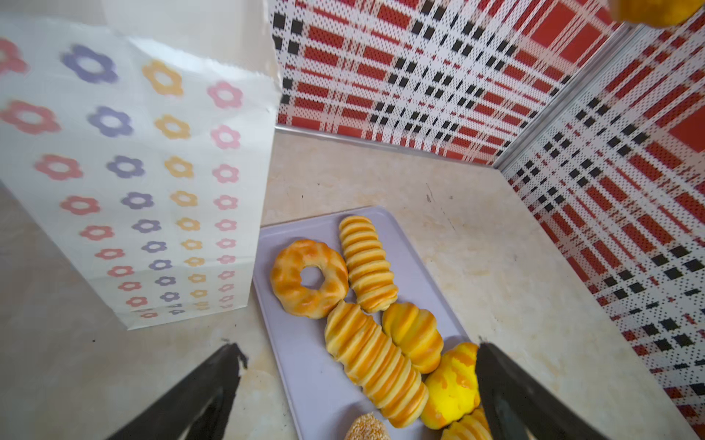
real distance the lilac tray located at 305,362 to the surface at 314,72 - 49.5cm.
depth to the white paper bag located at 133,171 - 12.7cm.
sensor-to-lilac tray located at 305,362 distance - 29.1cm.
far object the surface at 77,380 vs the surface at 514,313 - The surface at 514,313.
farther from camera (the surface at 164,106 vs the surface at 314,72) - The surface at 314,72.
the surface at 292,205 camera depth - 42.1cm.
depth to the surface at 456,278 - 46.2cm.
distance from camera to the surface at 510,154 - 82.3cm.
